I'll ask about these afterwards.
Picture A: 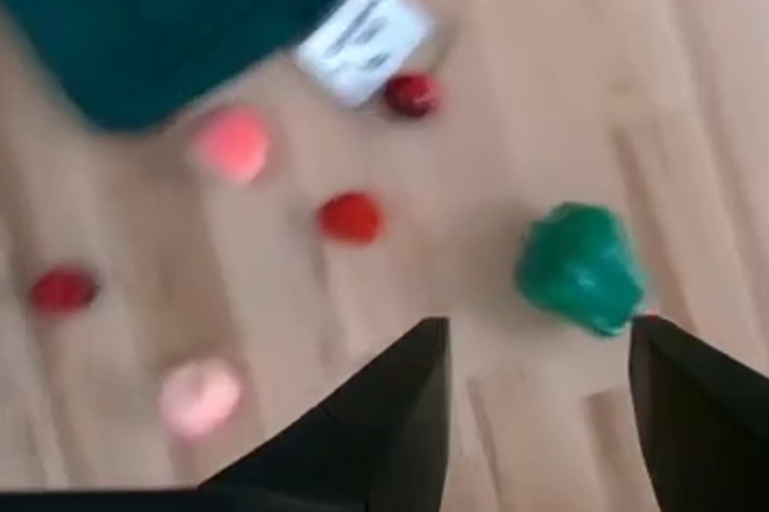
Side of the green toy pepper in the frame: right.
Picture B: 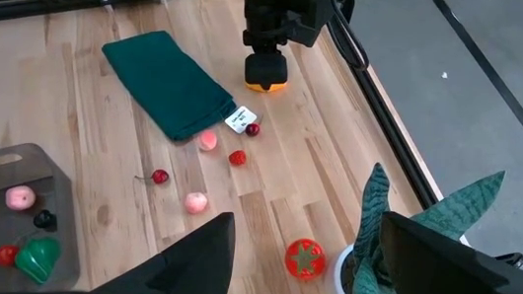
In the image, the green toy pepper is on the left.
